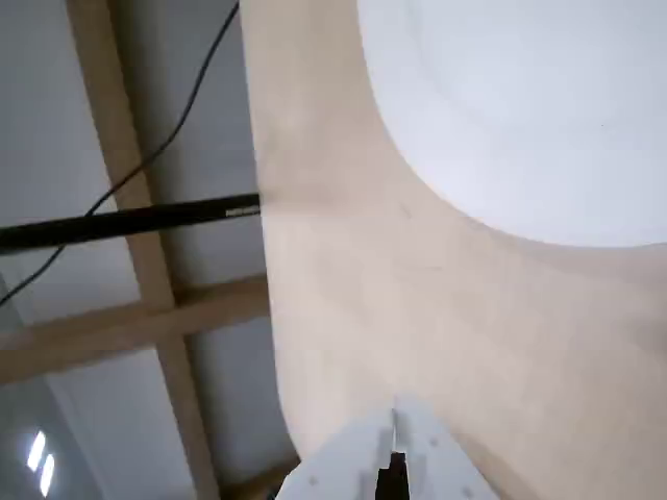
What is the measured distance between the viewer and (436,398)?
0.166 m
